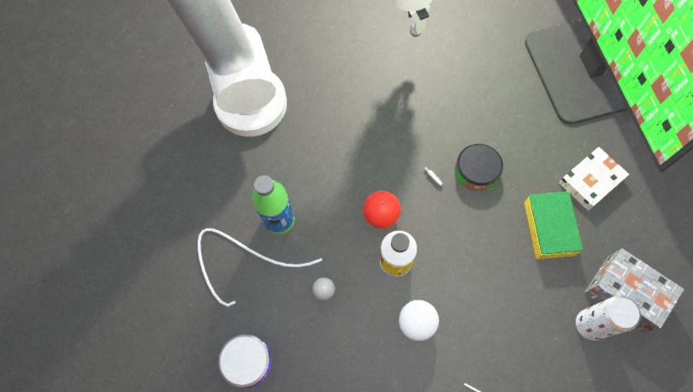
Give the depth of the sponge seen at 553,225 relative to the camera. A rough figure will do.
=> Roughly 40 inches.
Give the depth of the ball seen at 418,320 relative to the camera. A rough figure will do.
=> Roughly 37 inches.
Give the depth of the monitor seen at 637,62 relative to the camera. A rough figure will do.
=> Roughly 38 inches.
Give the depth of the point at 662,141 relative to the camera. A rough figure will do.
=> Roughly 38 inches.
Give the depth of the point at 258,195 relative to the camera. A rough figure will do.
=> Roughly 36 inches.
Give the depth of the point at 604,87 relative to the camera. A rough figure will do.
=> Roughly 45 inches.
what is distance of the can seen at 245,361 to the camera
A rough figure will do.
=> Roughly 37 inches.
